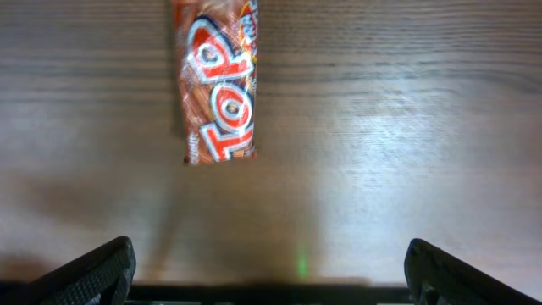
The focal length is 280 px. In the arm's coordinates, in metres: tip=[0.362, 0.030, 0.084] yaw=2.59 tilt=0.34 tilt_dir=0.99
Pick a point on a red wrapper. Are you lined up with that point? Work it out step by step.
Red wrapper: at (215, 22)
Spot straight below the gripper: (271, 92)
Gap right in the image ≈ -0.025 m
Gap up in the image ≈ 0.048 m
Image right, in the arm's axes = (cos(yaw), sin(yaw)) = (cos(2.59), sin(2.59)) = (-0.852, 0.524)
Image up, in the arm's axes = (-sin(yaw), cos(yaw)) = (-0.524, -0.852)
Move = gap right × image right + gap up × image up = -0.025 × (-0.852, 0.524) + 0.048 × (-0.524, -0.852) = (-0.004, -0.054) m
Goal = tip + move = (0.362, 0.030) + (-0.004, -0.054) = (0.358, -0.024) m
Distance to move = √((-0.004)² + (-0.054)²) = 0.054 m
Lined up (within 0.02 m)? 0.054 ≥ 0.02, so no
